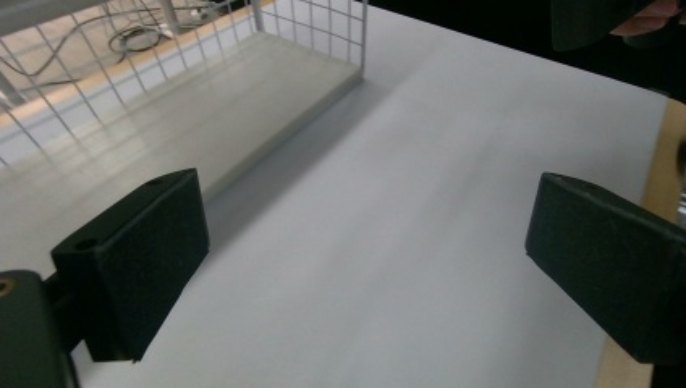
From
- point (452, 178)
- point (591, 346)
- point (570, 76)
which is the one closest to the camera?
point (591, 346)

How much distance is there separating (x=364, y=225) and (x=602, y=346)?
164 mm

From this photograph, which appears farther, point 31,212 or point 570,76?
point 570,76

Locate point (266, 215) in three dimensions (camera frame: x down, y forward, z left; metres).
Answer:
(0.016, 0.268, 0.059)

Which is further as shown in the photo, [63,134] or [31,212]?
[63,134]

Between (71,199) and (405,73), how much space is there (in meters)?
0.34

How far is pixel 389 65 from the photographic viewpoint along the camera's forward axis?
0.41 m

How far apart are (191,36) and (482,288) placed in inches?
16.43

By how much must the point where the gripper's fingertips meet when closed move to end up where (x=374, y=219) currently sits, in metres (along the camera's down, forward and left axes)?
(0.017, 0.155, -0.014)

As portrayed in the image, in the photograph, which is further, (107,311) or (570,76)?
(570,76)

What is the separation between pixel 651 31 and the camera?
0.796 feet

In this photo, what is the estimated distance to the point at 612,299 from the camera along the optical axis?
0.07 metres

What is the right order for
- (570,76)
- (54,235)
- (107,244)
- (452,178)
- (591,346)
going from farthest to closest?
(570,76)
(452,178)
(54,235)
(591,346)
(107,244)

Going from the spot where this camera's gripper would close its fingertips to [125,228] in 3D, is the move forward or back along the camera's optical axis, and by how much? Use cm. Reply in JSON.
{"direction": "back", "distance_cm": 4.8}

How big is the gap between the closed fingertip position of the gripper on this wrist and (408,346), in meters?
0.13

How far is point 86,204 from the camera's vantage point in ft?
0.83

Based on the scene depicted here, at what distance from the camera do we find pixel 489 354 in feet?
0.67

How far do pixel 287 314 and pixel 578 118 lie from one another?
33.6cm

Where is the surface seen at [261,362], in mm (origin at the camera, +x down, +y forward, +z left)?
(96, 199, 47)

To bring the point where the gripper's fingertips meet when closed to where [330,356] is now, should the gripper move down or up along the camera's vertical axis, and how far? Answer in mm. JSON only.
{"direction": "down", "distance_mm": 92}

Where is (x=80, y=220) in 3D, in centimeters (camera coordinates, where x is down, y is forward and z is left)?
(1.8, 24.4, 18.4)

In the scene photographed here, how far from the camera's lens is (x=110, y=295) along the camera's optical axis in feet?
0.20

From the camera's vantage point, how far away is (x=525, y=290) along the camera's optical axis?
0.23 metres

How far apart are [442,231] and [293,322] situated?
12.4 centimetres

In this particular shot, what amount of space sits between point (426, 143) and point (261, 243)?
17.4cm

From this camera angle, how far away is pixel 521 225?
265mm

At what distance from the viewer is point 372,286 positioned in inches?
9.08
